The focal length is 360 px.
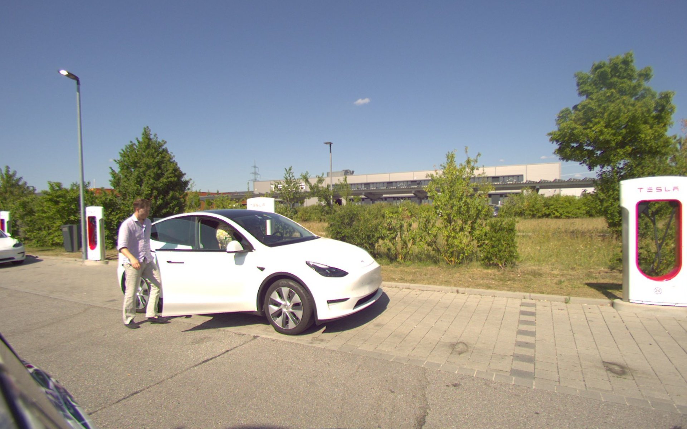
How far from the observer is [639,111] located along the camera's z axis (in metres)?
8.84

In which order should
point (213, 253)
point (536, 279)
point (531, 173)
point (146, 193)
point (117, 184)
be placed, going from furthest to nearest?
point (531, 173), point (117, 184), point (146, 193), point (536, 279), point (213, 253)

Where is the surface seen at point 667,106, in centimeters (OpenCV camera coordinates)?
(851, -268, 923)

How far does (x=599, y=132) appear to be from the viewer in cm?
942

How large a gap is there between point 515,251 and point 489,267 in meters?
0.68

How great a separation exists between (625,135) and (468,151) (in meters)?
4.65

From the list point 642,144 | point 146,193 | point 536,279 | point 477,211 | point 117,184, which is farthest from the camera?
point 117,184

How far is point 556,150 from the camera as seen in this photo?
11.2m

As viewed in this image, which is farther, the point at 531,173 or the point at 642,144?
the point at 531,173

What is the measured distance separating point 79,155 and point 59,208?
626cm

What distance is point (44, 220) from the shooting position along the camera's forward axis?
653 inches

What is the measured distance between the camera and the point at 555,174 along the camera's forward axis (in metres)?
60.8

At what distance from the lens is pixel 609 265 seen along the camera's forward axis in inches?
301

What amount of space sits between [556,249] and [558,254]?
101 centimetres

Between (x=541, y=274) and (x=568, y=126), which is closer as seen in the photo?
(x=541, y=274)

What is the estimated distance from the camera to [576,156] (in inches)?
407

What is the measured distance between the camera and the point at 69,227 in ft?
54.9

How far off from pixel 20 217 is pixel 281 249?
2014 cm

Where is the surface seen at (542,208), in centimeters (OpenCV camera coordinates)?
(1423, -29, 2483)

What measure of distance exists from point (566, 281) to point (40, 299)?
10.3 m

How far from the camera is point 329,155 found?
67.6ft

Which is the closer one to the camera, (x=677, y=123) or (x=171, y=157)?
(x=677, y=123)

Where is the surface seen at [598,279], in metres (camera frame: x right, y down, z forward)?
(4.99, 1.24, 6.84)
